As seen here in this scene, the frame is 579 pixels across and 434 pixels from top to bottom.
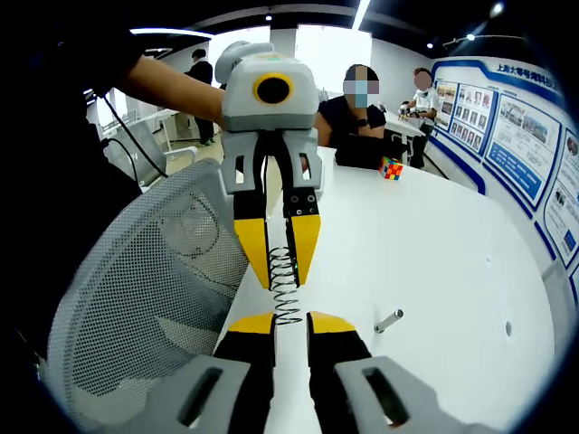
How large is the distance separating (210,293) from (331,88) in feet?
15.32

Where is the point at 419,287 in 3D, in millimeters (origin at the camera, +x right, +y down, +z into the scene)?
(221, 111, 267)

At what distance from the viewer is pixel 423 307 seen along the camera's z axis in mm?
238

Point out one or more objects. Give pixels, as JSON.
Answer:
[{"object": "spring", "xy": [284, 293]}]

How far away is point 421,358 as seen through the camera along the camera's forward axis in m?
0.17

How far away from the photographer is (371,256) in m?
0.32

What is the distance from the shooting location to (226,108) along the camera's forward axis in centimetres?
12.0

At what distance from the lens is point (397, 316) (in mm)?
179

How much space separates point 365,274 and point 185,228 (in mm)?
285

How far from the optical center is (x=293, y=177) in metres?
0.14

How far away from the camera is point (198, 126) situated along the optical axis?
2.69m

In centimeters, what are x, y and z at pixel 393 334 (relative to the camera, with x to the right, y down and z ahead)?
(14.4, 15.8, 21.1)

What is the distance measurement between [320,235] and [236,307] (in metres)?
0.20

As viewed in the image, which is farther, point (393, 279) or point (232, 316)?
point (393, 279)

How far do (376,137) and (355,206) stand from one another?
10.26 inches

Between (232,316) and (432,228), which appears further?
(432,228)

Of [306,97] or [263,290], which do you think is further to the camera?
[263,290]

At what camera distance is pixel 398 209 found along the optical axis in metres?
0.43
